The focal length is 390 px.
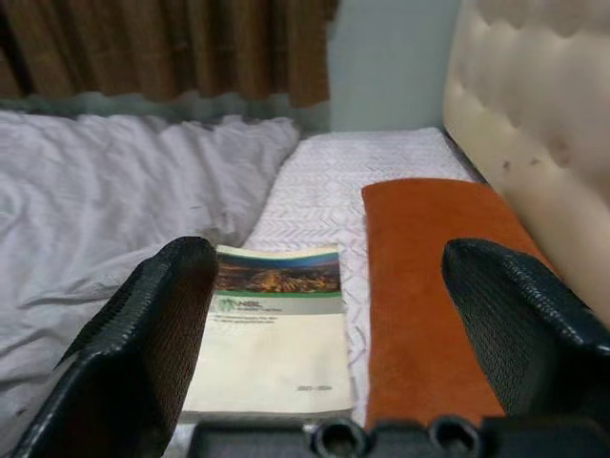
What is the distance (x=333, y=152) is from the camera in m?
0.994

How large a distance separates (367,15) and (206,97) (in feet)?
1.555

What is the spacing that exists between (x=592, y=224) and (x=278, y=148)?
690 millimetres

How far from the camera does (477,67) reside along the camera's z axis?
0.791m

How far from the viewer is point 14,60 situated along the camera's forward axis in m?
1.104

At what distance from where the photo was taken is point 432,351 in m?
0.352

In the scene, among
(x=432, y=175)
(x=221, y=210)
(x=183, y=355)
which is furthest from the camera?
(x=432, y=175)

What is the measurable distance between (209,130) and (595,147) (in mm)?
889

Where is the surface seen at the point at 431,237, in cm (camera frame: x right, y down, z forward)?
(16.1, 1.5, 49.2)

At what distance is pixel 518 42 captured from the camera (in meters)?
0.634

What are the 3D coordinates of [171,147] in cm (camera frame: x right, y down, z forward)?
(-34.3, -19.8, 97.5)

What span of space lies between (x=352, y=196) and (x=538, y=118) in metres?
0.352

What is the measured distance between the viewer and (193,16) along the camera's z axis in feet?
3.083

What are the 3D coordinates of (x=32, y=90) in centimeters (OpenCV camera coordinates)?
(-82.5, -40.8, 115.5)

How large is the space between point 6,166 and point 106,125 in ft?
0.949

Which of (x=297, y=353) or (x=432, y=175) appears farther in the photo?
(x=432, y=175)

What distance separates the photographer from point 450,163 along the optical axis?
90.0 cm

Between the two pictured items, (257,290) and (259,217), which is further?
(259,217)

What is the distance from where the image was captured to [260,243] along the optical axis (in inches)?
26.53

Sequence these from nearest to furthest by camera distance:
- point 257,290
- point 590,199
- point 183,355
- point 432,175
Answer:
point 183,355 → point 590,199 → point 257,290 → point 432,175

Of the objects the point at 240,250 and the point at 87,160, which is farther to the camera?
the point at 87,160

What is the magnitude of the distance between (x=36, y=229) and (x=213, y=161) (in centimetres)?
37.4

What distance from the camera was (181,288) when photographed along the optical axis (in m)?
0.076
